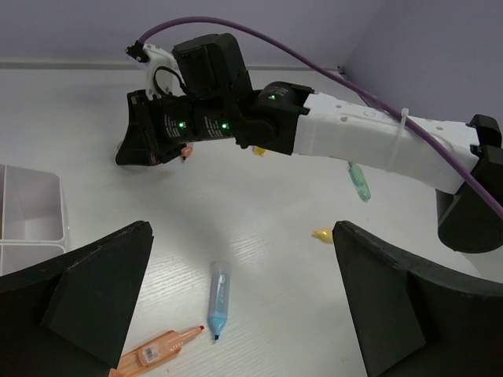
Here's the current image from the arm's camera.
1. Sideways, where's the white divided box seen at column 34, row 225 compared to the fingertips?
left 267 mm
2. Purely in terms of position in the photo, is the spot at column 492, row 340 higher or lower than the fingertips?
lower
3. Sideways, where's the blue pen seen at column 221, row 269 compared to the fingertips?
left 39 mm
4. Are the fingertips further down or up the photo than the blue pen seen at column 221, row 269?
up
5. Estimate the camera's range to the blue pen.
about 430 mm
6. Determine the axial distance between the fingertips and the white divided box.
about 126 mm
